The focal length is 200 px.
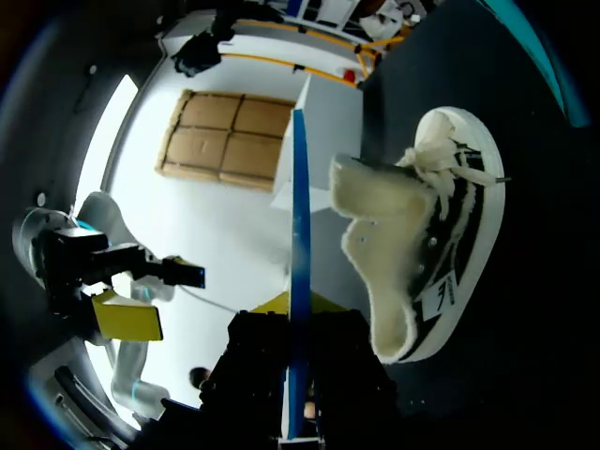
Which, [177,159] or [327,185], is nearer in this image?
[327,185]

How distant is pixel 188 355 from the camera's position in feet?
4.418

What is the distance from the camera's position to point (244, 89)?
5.125ft

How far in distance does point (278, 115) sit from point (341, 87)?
4.052 ft

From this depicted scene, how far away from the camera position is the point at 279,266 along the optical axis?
5.177ft

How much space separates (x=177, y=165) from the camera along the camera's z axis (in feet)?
4.275

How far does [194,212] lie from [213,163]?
42.1cm

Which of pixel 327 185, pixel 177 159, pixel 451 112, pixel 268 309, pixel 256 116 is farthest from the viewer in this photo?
pixel 256 116

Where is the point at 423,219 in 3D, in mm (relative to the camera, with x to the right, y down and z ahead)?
(78, -2, 108)

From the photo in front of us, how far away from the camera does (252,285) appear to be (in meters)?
1.531

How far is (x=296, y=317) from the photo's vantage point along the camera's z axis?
73 millimetres

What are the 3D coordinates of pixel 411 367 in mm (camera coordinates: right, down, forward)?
(128, 166, 154)

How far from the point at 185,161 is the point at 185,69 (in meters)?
0.750

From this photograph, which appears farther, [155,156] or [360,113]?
[155,156]

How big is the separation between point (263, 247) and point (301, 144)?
1503 mm

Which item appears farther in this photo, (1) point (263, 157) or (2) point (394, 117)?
(1) point (263, 157)

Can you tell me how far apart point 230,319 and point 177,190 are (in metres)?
1.166

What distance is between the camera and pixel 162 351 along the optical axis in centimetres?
124.5

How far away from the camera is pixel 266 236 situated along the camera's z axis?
1563 mm

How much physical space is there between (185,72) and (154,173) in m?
0.902

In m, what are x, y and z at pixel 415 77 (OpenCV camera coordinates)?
(0.188, -0.234, 0.215)

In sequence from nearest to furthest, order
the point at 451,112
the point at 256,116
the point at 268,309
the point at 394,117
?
the point at 268,309
the point at 451,112
the point at 394,117
the point at 256,116

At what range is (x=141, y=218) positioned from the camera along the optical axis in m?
1.329
